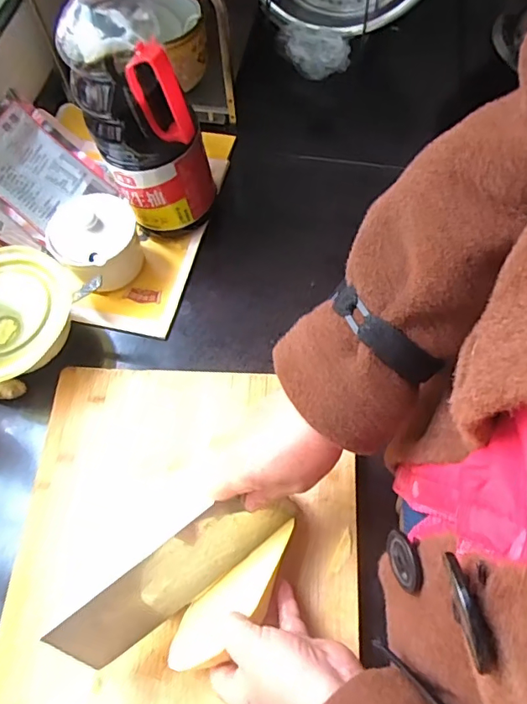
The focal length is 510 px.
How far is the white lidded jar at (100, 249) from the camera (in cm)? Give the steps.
Opposite edges: (100, 193), (100, 293)
Actual size ≈ 11.6 cm
Apparent size = 293 − 193 = 100 px
Distance from the camera = focal length × actual size ÷ apparent size = 510 × 11.6 ÷ 100 = 59.2 cm
